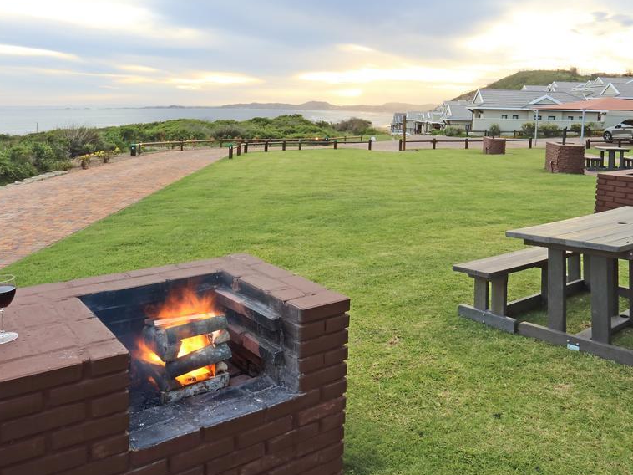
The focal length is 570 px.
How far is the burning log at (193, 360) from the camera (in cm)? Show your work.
Edges: (165, 371), (230, 350)
Physical size ≈ 34.8 cm
Size in the image = √((230 - 165)² + (371 - 350)²) = 68 px
Distance = focal length · physical size / size in the image = 570 · 34.8 / 68 = 291.7 cm
